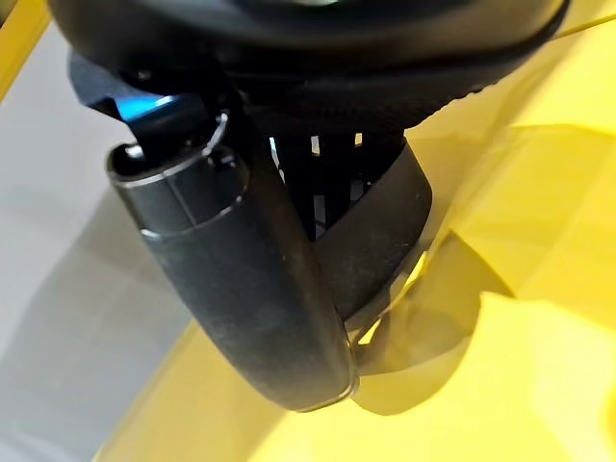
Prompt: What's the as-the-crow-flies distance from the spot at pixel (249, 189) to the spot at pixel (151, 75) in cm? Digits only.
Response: 2.5

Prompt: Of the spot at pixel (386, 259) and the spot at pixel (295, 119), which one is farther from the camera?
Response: spot at pixel (386, 259)

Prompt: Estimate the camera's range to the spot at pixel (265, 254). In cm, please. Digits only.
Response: 6.2

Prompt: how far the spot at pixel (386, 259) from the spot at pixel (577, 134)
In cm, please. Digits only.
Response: 9.7

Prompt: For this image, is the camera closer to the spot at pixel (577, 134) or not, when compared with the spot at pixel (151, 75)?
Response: no

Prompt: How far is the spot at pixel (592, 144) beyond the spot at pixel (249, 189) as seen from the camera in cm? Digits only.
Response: 5.9

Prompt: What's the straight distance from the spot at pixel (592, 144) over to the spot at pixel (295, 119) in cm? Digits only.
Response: 12.8

